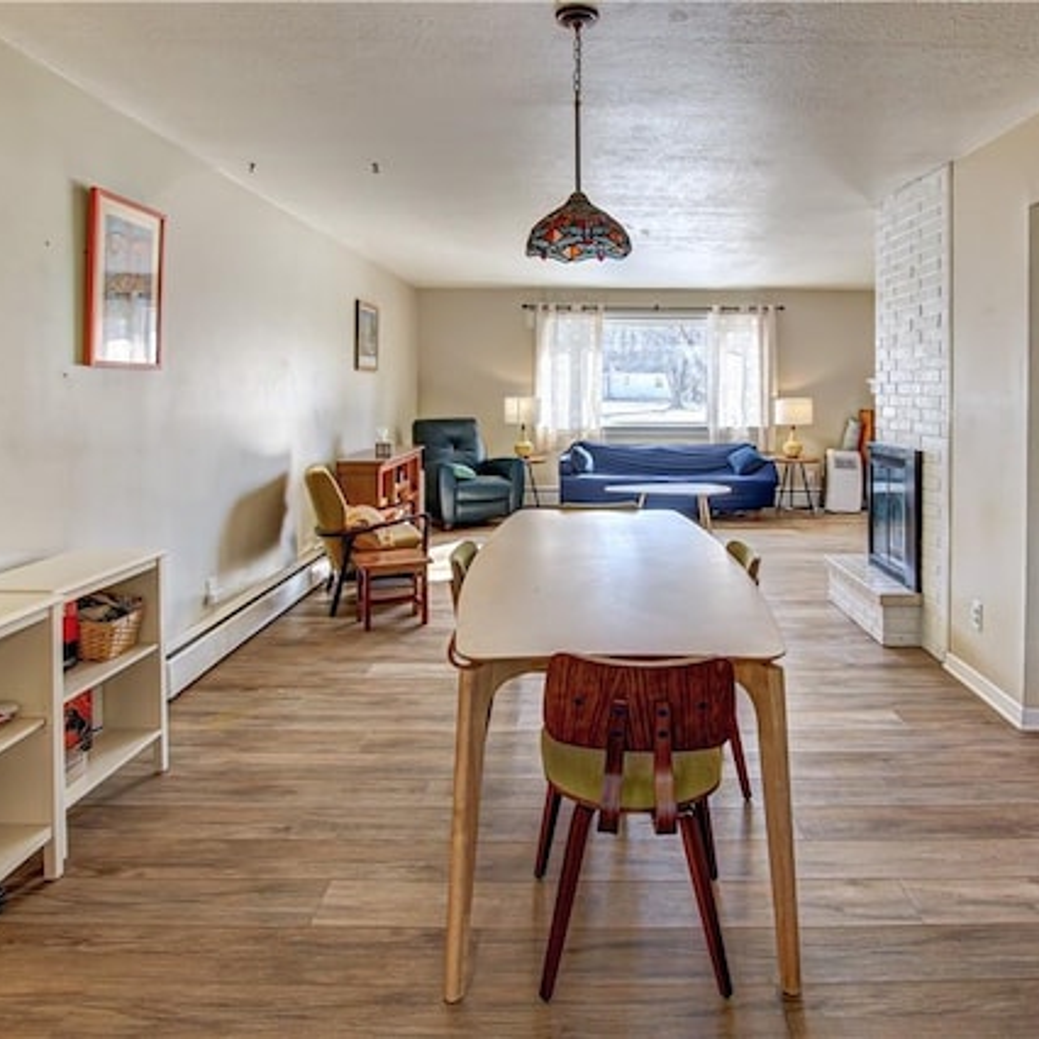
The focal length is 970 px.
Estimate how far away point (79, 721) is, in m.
2.906
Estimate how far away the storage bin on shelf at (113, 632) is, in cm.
291.8
